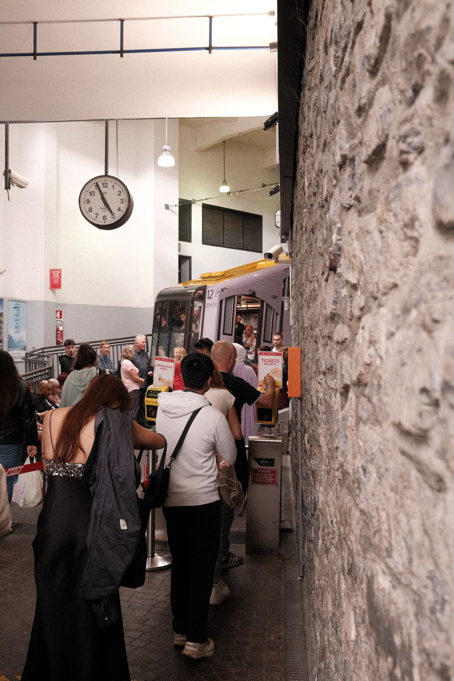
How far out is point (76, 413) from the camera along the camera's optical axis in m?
2.68

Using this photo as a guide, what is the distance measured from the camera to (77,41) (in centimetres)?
536

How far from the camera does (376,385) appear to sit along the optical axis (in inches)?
40.1

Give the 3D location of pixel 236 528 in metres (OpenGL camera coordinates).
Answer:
(0.10, -1.94, -5.68)

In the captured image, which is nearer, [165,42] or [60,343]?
[165,42]

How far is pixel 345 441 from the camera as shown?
4.72 ft

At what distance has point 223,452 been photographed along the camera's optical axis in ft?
10.8

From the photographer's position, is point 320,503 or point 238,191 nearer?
point 320,503

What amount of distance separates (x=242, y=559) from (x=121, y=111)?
5.26 meters

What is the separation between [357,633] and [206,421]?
6.74ft

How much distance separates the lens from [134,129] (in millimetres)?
16422

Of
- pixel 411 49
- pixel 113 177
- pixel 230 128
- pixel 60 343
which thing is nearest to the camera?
pixel 411 49

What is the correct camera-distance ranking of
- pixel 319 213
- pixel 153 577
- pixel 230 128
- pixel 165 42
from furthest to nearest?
1. pixel 230 128
2. pixel 165 42
3. pixel 153 577
4. pixel 319 213

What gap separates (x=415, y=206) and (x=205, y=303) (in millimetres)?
10632

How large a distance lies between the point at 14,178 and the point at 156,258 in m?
5.84

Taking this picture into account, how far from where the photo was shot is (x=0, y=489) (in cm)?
473

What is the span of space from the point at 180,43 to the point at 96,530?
15.4 ft

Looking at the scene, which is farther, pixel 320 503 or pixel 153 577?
pixel 153 577

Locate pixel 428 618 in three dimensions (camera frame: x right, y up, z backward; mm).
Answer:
(271, -375, -741)

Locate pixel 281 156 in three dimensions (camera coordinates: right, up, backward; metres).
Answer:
(0.41, 1.38, -4.13)

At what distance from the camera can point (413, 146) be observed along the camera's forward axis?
0.78 m

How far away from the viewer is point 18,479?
5.19 metres

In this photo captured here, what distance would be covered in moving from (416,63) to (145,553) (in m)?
2.50
